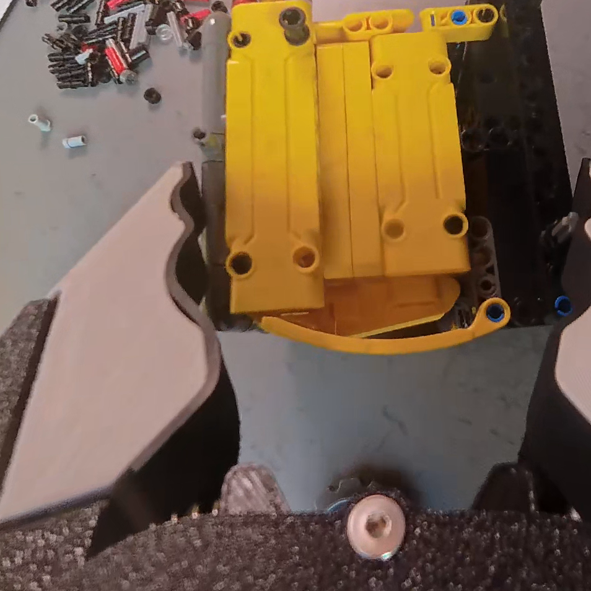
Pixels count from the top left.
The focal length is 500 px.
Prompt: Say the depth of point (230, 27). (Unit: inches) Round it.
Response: about 6 in

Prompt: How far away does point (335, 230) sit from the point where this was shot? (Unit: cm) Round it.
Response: about 13 cm

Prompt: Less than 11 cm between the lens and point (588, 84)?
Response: no

